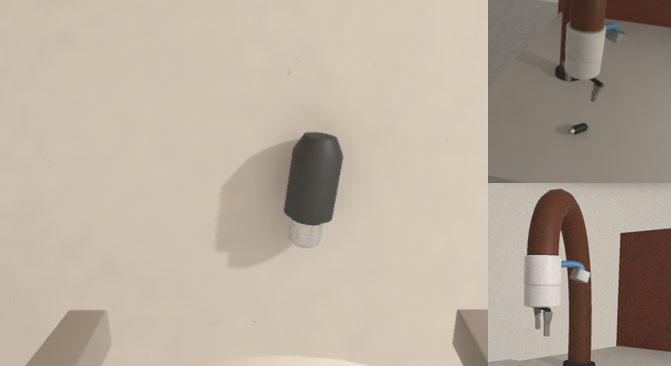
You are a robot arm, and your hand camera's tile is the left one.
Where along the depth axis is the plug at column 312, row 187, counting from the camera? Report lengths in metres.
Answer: About 0.208 metres
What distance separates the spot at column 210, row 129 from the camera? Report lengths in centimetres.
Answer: About 22.9 centimetres
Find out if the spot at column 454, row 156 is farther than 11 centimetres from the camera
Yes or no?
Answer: Yes
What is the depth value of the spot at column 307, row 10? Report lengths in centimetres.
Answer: About 20.8 centimetres
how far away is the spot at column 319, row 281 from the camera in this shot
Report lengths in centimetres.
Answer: About 24.3 centimetres
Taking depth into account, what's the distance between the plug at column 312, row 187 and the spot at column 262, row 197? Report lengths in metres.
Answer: About 0.033 metres
